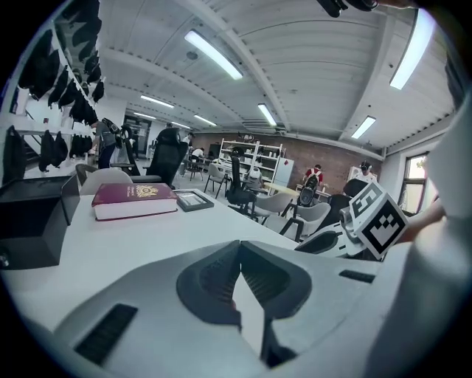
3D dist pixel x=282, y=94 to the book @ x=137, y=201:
3.31 m
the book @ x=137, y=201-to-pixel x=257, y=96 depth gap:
2.29 m
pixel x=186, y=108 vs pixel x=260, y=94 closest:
pixel x=260, y=94
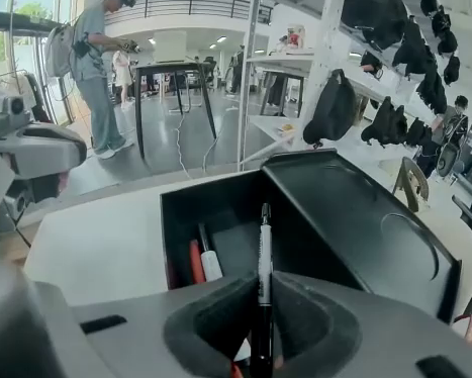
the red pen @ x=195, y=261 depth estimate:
0.14 m
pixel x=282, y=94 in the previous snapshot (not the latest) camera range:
2.18 m
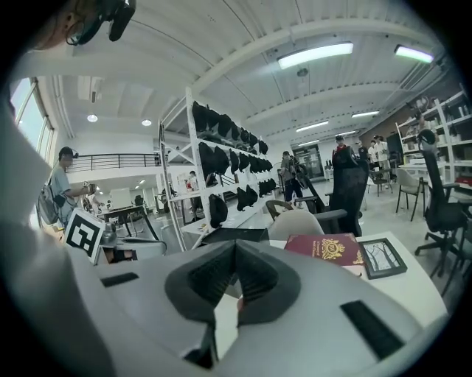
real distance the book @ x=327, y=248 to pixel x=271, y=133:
4.91 m
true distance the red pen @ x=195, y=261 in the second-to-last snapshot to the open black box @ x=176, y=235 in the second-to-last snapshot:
0.04 m
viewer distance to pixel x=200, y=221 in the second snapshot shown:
0.19 m
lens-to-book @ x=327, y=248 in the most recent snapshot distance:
0.23 m
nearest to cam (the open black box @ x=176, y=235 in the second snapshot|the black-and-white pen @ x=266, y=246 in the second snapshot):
the black-and-white pen
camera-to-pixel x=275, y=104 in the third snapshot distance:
2.46 m
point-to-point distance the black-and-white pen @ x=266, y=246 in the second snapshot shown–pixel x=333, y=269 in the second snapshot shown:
0.06 m
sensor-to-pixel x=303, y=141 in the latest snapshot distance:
4.33 m
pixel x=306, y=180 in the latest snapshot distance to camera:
1.16 m
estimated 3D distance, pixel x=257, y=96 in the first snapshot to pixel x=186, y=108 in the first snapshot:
3.09 m
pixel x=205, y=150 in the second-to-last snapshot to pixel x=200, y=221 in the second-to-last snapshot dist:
1.29 m
